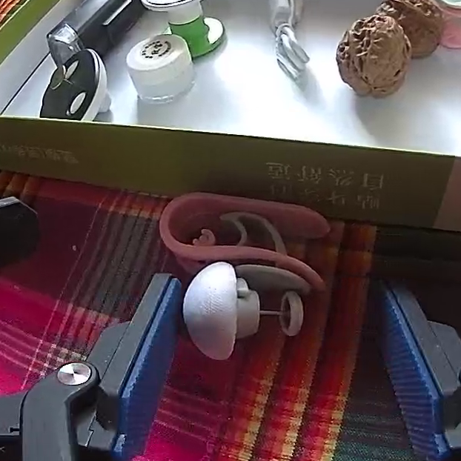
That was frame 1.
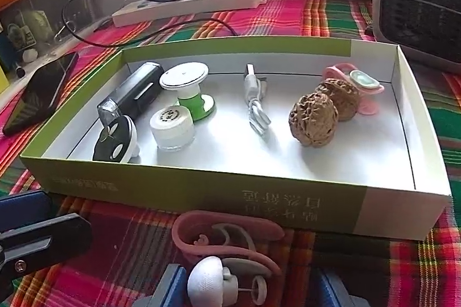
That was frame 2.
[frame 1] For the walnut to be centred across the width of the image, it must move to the left.
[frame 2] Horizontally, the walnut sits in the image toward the right.
